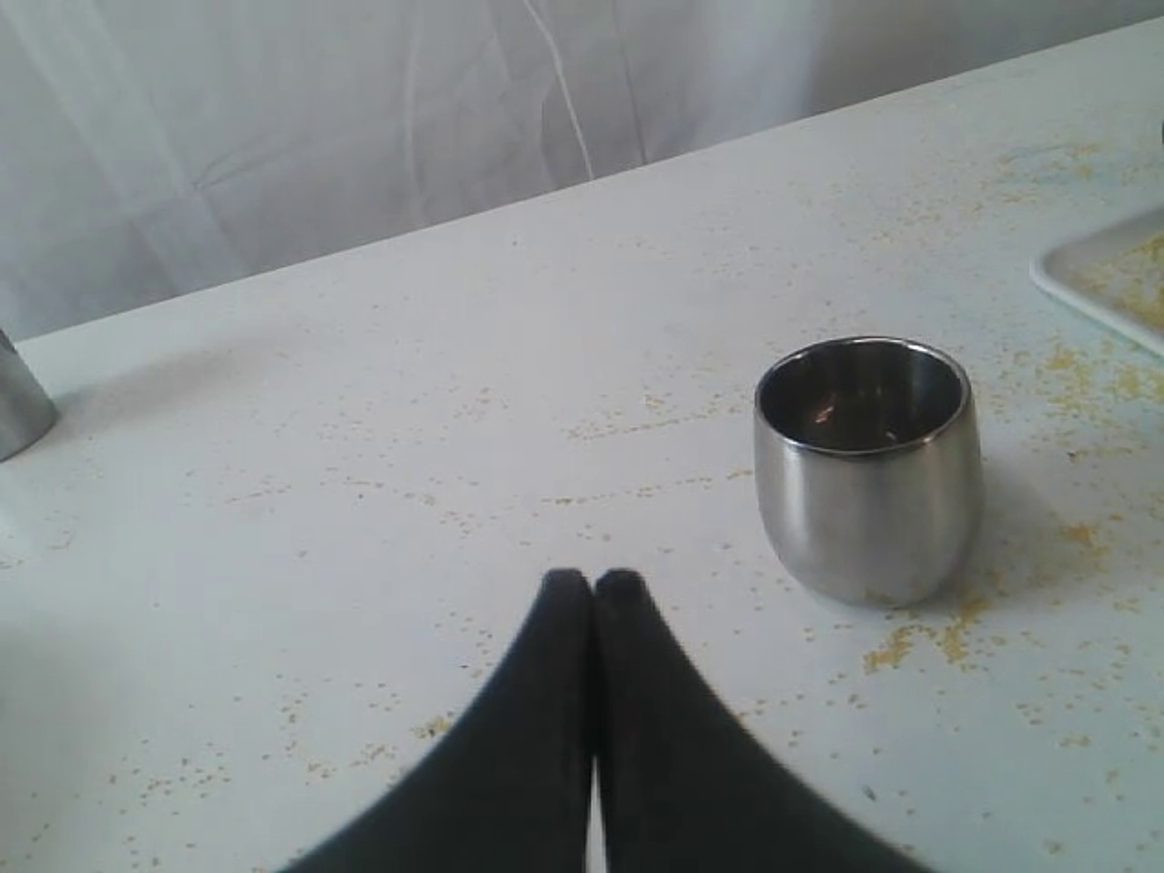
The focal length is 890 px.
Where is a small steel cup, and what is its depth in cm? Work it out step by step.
Location: (866, 428)
Endpoints: (862, 337), (876, 604)
Size in the image = sqrt((876 - 862)**2 + (604 - 337)**2) = 267 px
Physical size ~ 9.1 cm
Distance from the camera = focal length * physical size / size in the image = 890 * 9.1 / 267 = 30.3 cm
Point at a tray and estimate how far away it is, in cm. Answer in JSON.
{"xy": [1104, 273], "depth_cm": 44.5}
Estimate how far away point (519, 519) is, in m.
0.393
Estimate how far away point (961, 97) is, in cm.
67.7
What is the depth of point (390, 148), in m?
0.770
